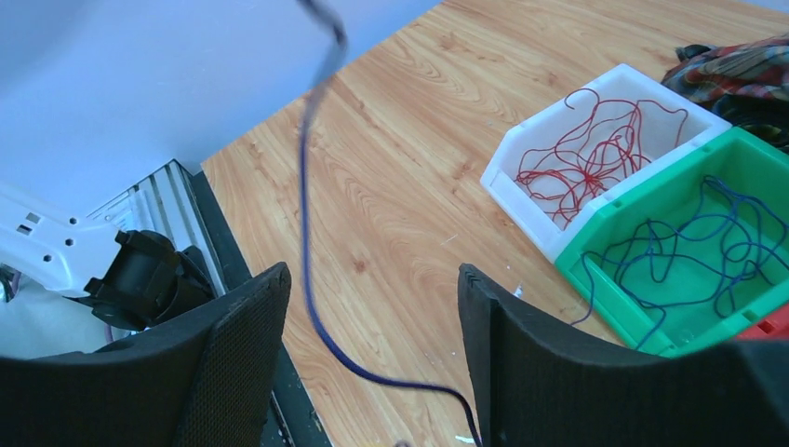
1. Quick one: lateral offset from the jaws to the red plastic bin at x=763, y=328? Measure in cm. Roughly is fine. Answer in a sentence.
The sideways correction needed to align the end effector with the red plastic bin at x=763, y=328 is 24 cm right.
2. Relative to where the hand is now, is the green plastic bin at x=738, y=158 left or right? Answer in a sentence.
Measured against the claw, the green plastic bin at x=738, y=158 lies right.
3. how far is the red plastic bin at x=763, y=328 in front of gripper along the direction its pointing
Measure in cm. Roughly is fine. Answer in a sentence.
The approach depth from the fingertips to the red plastic bin at x=763, y=328 is about 3 cm.
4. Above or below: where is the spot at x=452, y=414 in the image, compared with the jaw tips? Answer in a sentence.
The spot at x=452, y=414 appears below the jaw tips in the image.
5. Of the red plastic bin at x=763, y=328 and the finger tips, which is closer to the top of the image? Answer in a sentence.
The finger tips are nearer the top of the image than the red plastic bin at x=763, y=328.
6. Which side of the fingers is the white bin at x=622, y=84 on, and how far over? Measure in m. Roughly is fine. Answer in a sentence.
Compared with the fingertips, the white bin at x=622, y=84 sits off to the side by 0.24 m right.
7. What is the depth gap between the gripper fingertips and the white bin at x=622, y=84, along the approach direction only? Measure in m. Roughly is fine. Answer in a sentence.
The along-axis distance from the fingertips to the white bin at x=622, y=84 works out to 0.28 m.
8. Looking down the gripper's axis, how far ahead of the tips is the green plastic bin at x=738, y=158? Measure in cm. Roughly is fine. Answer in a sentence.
To be level with the green plastic bin at x=738, y=158, the gripper must still advance 17 cm.
